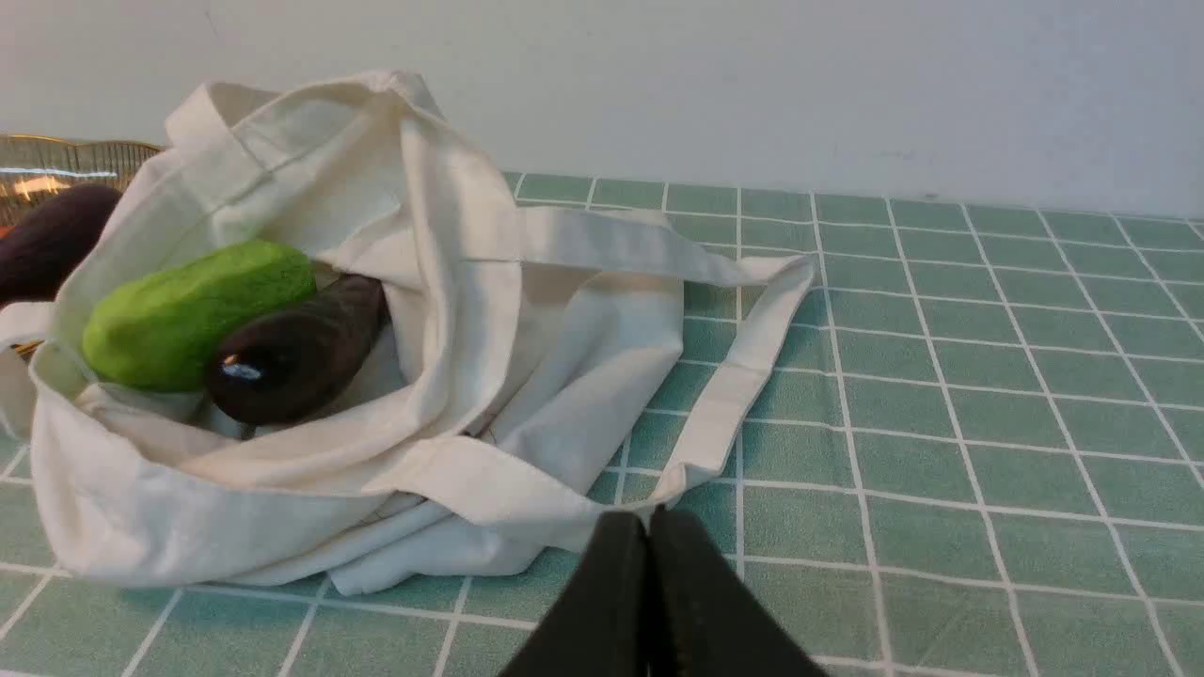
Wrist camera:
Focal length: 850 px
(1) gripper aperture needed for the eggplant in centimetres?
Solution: 4.0 cm
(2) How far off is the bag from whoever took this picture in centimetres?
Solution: 32.6 cm
